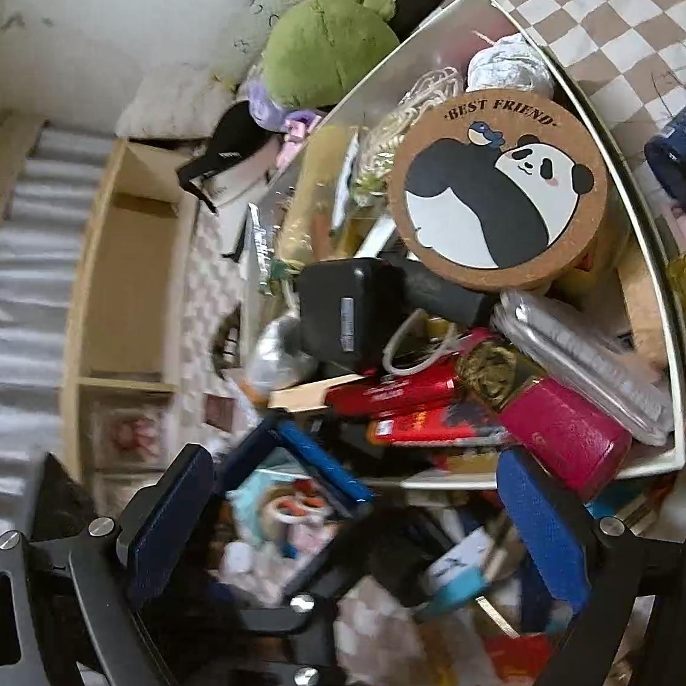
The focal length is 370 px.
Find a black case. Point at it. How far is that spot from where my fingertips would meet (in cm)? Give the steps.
Where the fingertips would meet: pixel (359, 447), depth ≈ 12.9 cm
Black case: pixel (351, 302), depth ≈ 17.7 cm
Ahead = object depth − fingertip depth = 17.7 − 12.9 = 4.8 cm
Right of the fingertips ≈ -0.3 cm
Down from the fingertips ≈ -5.7 cm
Total distance = √(ahead² + right² + down²) = √(4.8² + (-0.3)² + (-5.7)²) = 7.5 cm
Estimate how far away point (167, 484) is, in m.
0.08
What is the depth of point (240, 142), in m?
0.56
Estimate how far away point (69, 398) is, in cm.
63.1
